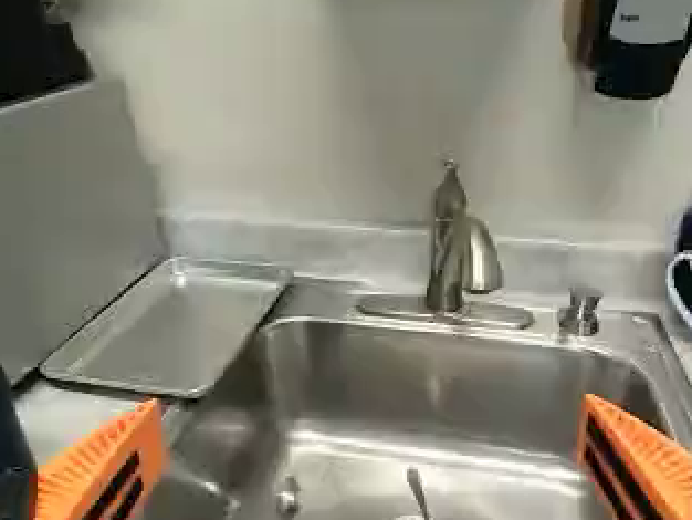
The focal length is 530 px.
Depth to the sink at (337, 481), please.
76.8 centimeters
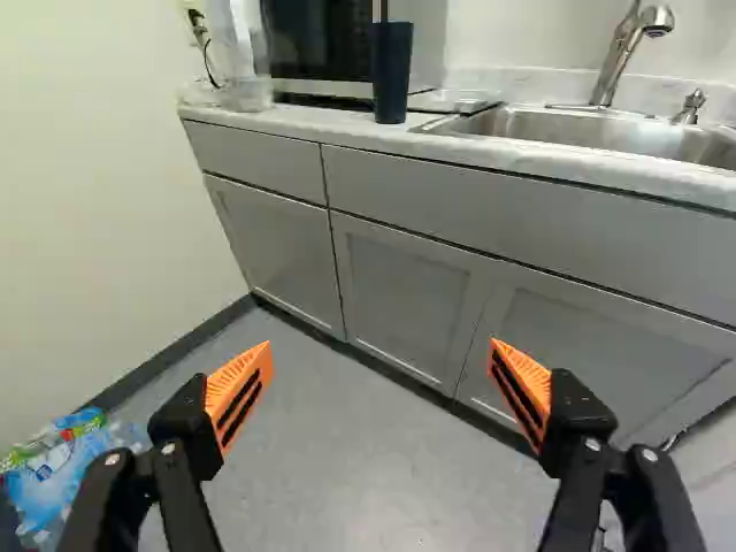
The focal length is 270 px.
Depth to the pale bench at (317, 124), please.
61.6 centimeters
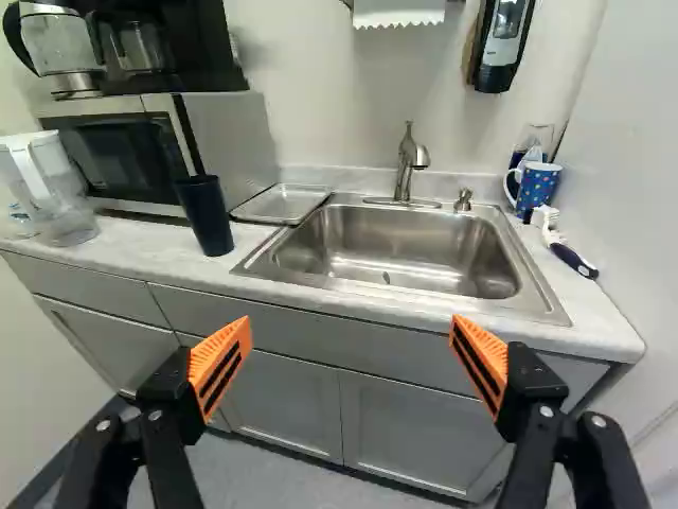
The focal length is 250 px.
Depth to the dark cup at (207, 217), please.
53.5 centimeters
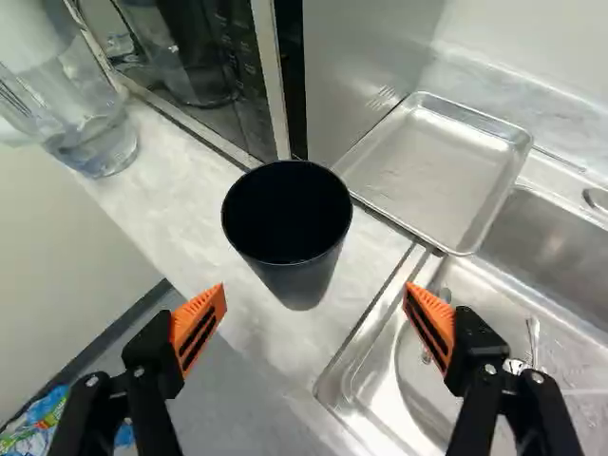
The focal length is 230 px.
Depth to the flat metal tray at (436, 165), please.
39.5 centimeters
